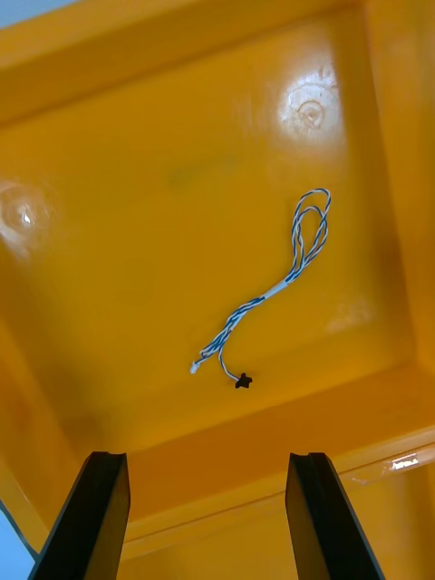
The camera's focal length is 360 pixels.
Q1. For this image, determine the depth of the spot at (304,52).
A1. 22.8 cm.

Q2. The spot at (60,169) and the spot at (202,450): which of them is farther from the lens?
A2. The spot at (202,450).

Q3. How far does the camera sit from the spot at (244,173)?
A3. 24.7 cm.

